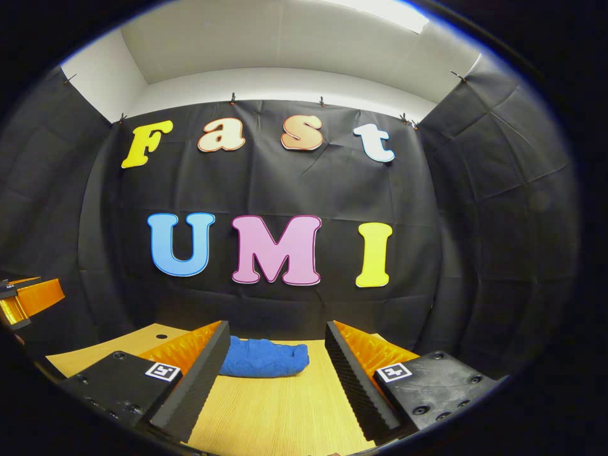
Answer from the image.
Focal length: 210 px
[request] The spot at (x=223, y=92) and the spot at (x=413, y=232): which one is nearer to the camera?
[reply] The spot at (x=413, y=232).
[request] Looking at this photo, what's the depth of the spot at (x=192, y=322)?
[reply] 73.1 cm.
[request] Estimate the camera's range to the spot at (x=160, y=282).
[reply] 72.9 cm.
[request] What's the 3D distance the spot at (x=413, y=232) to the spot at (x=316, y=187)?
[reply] 52.7 cm.
